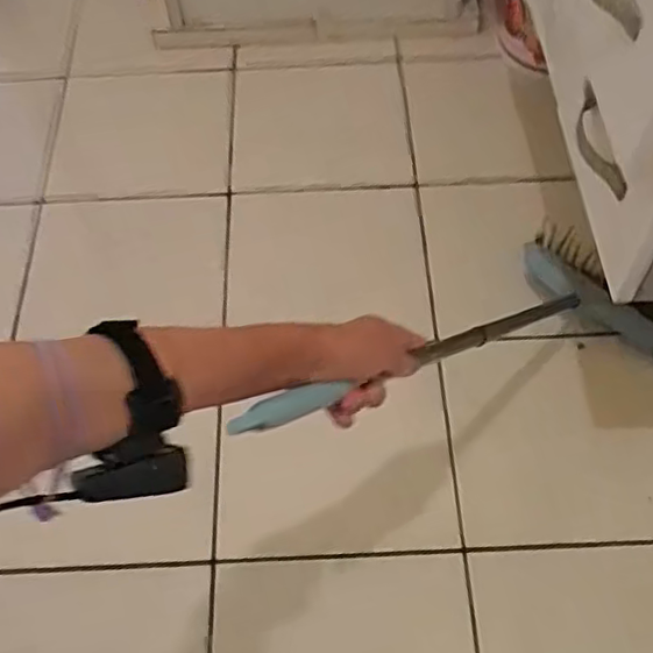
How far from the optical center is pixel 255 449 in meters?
0.892

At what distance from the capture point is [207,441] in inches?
35.12

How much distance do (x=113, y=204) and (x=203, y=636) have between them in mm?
736

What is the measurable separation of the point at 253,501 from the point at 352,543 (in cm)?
13.4

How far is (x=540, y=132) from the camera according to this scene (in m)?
1.191

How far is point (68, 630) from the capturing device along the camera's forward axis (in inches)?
31.78

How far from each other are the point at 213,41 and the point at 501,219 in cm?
66.2

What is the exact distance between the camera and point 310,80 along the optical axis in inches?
51.30

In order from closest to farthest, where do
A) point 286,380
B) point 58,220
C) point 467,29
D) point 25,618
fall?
point 286,380 → point 25,618 → point 58,220 → point 467,29

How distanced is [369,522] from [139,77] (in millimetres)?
990

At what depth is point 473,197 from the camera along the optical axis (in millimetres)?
1227

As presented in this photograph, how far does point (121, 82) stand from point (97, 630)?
1011mm

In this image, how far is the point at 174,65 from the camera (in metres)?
1.509

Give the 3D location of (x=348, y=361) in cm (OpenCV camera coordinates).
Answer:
(1.7, 2.7, 54.5)

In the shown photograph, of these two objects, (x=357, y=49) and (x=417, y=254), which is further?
(x=357, y=49)

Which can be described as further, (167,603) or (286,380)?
(167,603)

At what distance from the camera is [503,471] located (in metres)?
0.893

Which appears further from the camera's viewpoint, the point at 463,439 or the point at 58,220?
the point at 58,220

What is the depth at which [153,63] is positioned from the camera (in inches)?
59.92

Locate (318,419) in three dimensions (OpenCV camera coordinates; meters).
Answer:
(-0.010, 0.118, 0.898)

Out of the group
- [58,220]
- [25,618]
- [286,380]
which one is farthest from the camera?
[58,220]

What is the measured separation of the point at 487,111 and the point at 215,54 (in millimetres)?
560

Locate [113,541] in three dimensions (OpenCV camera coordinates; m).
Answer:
(-0.264, 0.267, 0.869)
